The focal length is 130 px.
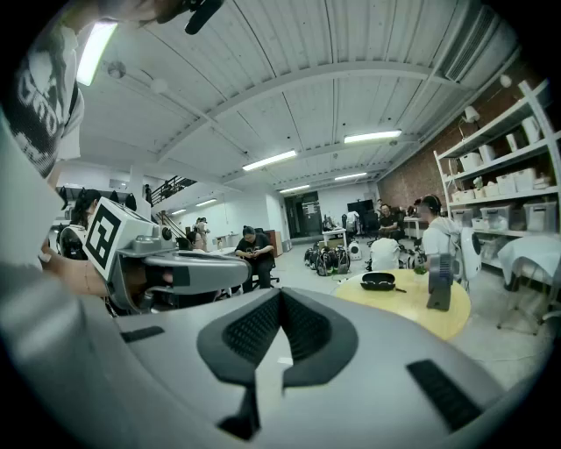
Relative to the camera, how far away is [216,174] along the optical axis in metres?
3.544

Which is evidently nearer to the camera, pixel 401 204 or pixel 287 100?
pixel 287 100

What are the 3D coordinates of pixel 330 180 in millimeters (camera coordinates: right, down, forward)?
(1944, -1616, 4810)

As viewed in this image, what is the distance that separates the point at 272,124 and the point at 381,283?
2.595 m

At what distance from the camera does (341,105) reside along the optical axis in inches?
64.14

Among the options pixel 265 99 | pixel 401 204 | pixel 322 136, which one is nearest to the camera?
pixel 265 99

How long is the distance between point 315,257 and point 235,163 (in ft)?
9.879

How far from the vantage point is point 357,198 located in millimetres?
4836

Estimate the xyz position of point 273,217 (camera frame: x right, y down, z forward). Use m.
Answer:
(-0.252, -0.147, 4.868)

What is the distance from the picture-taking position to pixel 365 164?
416.1 cm

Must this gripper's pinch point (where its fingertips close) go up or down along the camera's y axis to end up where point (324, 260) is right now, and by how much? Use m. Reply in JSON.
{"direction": "down", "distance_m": 0.694}

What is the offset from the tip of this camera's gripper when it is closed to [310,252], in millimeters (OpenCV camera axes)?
(737, 663, 2927)

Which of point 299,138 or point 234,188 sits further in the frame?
point 234,188

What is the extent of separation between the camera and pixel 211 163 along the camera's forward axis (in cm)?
293.7

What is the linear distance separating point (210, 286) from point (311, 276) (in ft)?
8.748

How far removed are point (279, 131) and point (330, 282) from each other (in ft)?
9.552

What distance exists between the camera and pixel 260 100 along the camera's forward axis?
1464mm

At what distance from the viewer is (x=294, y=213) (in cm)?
528.0

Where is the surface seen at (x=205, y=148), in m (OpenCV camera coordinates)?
(-1.523, -1.503, 2.299)

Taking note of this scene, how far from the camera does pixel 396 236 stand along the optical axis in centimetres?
245.1

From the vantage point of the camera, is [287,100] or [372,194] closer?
[287,100]

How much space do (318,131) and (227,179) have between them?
278.5 centimetres

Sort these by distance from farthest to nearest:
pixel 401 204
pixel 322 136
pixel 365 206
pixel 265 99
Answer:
pixel 365 206
pixel 401 204
pixel 322 136
pixel 265 99

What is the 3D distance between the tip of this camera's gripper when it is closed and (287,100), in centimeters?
231.0

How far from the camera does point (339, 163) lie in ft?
13.144

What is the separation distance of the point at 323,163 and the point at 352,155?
0.926 m

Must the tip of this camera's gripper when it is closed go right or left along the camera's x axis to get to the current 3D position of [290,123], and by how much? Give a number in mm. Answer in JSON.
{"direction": "right", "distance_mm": 199}
